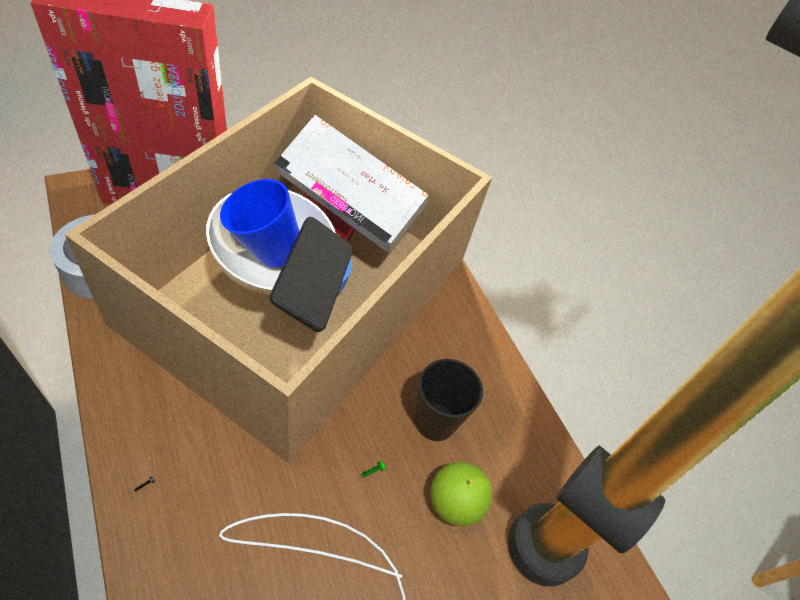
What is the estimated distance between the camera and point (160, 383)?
28.03 inches

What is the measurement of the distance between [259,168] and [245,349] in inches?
10.28

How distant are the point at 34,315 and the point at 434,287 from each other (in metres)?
1.201

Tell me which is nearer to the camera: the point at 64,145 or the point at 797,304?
the point at 797,304

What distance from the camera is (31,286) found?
5.126ft

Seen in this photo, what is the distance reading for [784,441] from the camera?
161.9cm

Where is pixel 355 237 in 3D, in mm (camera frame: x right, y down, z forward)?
(-67, -94, 892)

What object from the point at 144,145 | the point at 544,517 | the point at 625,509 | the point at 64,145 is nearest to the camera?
the point at 625,509

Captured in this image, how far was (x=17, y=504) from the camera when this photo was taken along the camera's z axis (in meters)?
0.970

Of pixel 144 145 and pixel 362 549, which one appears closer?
pixel 362 549

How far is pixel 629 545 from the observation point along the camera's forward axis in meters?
0.490

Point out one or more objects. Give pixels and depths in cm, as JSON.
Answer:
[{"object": "cup", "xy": [256, 214], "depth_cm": 73.8}]

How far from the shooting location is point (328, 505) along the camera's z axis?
0.656 m

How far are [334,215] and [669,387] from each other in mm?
1258

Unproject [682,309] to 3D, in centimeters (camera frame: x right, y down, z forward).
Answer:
(88.7, 3.0, 185.2)

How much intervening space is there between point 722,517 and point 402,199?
125.3 centimetres

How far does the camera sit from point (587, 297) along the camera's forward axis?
5.983 ft

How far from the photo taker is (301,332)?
77.9 cm
